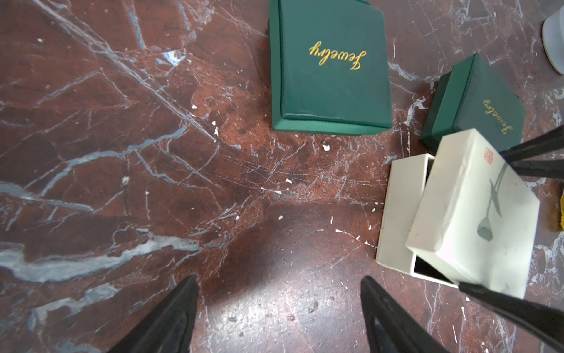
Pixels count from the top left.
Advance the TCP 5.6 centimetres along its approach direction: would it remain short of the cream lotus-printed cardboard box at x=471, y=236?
No.
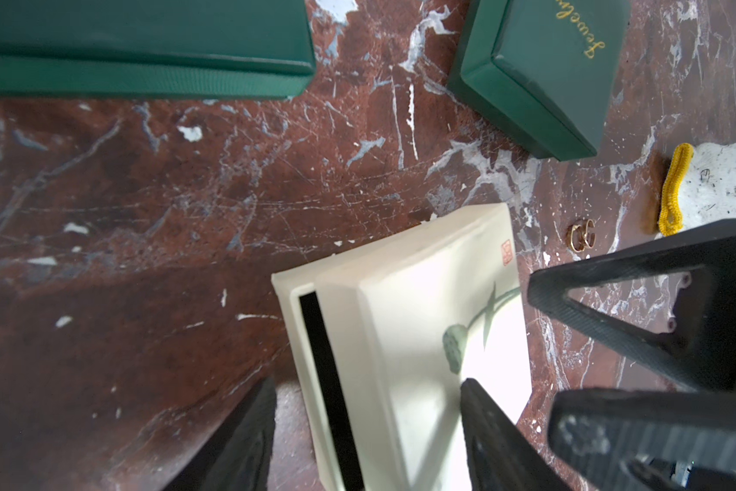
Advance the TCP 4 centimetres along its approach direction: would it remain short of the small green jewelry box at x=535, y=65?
Yes.
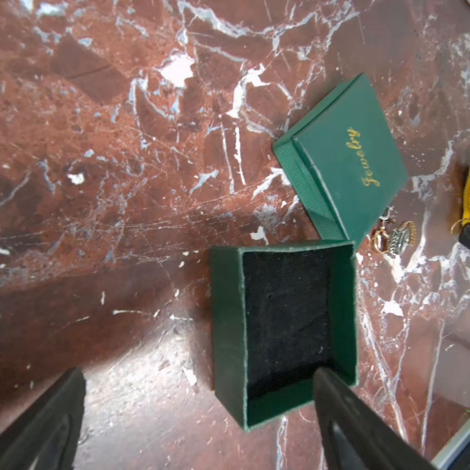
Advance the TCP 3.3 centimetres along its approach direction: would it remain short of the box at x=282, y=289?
Yes.
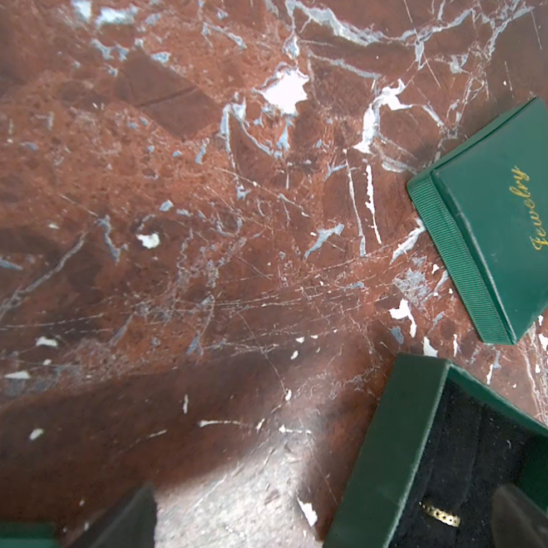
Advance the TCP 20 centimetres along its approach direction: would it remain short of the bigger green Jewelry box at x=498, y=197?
No.
